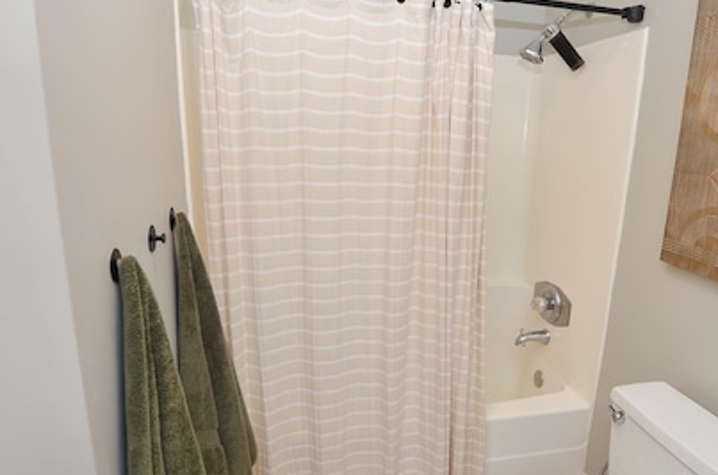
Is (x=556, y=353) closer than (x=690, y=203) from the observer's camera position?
No

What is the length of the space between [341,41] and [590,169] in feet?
3.57

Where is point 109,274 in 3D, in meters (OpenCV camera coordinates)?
(-0.43, 0.07, 0.88)

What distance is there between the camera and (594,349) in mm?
1789

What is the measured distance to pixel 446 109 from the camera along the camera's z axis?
1559 mm

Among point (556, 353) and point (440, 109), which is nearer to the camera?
point (440, 109)

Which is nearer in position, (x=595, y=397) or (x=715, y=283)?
(x=715, y=283)

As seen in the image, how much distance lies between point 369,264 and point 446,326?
1.20ft

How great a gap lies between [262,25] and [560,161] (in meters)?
1.34

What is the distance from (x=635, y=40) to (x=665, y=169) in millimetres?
474

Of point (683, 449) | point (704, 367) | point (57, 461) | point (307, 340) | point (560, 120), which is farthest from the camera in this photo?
point (560, 120)

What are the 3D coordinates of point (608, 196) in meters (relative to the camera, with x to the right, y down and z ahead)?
(0.95, -0.15, 1.70)

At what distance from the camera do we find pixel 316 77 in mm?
1510

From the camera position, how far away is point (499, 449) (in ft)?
5.95

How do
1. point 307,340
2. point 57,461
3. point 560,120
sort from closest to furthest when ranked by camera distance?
point 57,461 → point 307,340 → point 560,120

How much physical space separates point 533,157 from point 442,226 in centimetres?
94

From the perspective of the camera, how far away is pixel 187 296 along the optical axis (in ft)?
4.23

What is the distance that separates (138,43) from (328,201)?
2.26ft

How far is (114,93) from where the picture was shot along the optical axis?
3.05ft

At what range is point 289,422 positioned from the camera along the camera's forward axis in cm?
170

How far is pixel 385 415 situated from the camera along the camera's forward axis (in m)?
1.76

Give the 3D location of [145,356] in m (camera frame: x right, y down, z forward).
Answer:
(-0.38, 0.22, 0.90)

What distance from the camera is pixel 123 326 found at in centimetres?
91
